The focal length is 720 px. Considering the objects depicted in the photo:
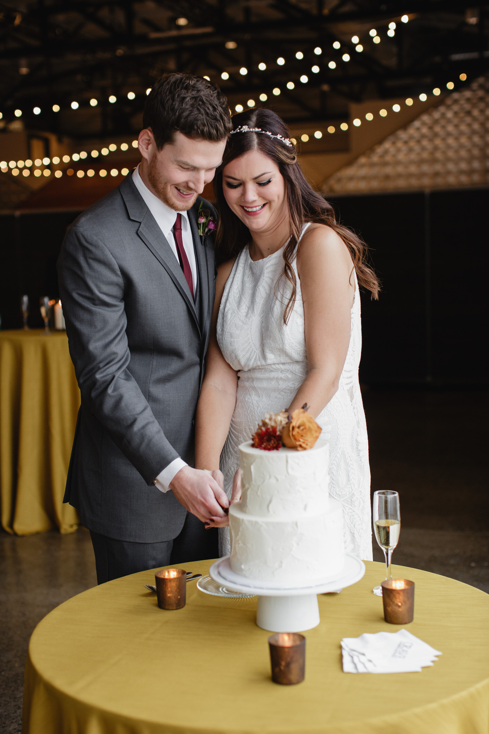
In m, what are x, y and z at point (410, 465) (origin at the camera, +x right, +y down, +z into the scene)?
(1.27, 0.75, 5.50)

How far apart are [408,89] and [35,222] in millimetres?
6576

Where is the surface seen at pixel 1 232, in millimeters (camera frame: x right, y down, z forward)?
(-3568, -1970, 10586)

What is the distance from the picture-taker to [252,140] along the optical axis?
2.04 meters

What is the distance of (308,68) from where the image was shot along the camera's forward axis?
41.6 feet

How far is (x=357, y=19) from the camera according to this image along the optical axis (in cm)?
905

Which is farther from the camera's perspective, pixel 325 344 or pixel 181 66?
pixel 181 66

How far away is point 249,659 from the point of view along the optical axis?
1.28m

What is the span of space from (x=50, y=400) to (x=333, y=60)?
33.3ft

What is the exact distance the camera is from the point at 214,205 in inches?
92.5

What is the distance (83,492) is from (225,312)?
0.68 metres

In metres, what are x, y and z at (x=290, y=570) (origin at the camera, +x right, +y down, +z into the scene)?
(0.08, 0.37, 1.30)

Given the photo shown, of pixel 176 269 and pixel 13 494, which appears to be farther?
pixel 13 494

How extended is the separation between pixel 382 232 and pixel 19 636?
23.3ft

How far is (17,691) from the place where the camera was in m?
2.67

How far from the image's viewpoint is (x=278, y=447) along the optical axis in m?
1.33

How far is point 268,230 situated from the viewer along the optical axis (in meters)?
2.20

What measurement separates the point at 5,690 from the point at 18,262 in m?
8.68

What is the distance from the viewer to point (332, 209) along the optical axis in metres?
2.22

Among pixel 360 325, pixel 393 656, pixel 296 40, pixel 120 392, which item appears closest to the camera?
pixel 393 656

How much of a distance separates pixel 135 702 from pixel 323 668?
322 millimetres

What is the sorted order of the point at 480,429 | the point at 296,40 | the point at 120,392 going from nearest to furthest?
the point at 120,392
the point at 480,429
the point at 296,40
